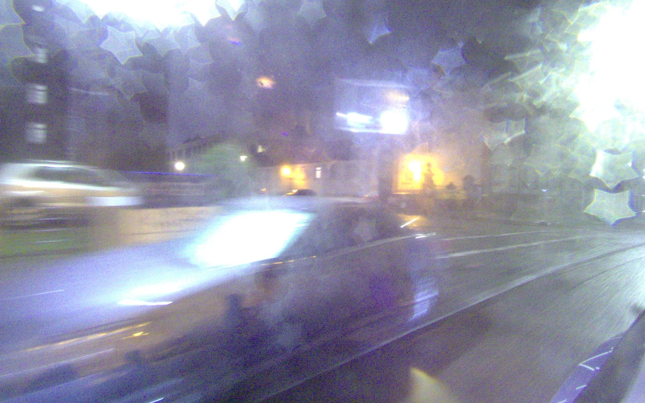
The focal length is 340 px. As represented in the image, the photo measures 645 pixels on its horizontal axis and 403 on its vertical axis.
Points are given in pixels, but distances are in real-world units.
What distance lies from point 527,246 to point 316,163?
41.3 metres

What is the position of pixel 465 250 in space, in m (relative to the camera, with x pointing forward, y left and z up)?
(8.93, -3.77, -1.24)

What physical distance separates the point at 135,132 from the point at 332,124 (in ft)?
131

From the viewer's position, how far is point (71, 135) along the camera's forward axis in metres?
35.4

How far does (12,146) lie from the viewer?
32088mm

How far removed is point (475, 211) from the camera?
2465 centimetres

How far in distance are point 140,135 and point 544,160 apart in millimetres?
48172

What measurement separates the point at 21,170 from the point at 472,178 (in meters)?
28.4

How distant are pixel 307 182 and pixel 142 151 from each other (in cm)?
2265

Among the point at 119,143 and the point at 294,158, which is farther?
the point at 294,158

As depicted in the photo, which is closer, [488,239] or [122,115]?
[488,239]

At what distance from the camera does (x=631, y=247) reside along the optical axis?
1038 centimetres

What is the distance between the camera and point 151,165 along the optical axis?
40.3 metres

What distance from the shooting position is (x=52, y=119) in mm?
33879

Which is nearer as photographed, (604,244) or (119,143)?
(604,244)

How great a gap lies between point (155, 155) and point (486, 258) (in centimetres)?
3345

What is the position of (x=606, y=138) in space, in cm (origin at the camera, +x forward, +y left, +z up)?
(1981, -1653, 357)

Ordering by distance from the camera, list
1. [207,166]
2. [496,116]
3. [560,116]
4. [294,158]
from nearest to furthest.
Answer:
[207,166], [496,116], [560,116], [294,158]

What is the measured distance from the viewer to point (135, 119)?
128 ft

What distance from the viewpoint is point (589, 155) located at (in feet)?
181

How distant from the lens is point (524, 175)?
36.7 m

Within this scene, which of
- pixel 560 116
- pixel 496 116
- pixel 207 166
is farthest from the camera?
pixel 560 116

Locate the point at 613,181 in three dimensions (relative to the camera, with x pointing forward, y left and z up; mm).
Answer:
(69135, -59172, 3918)
